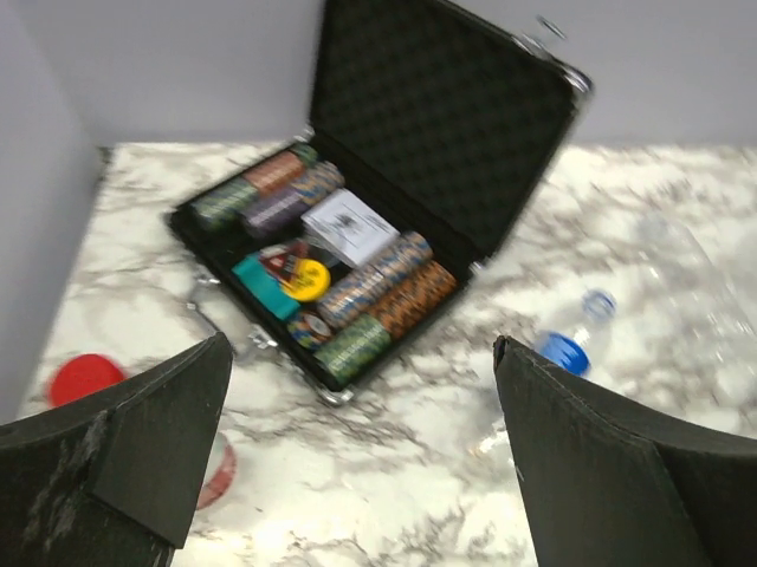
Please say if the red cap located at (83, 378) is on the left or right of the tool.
Relative to the end effector, the red cap located at (83, 378) falls on the left.
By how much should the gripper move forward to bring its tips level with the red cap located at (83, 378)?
Along the tool axis, the red cap located at (83, 378) sits beyond the tool tip by 0.8 inches.
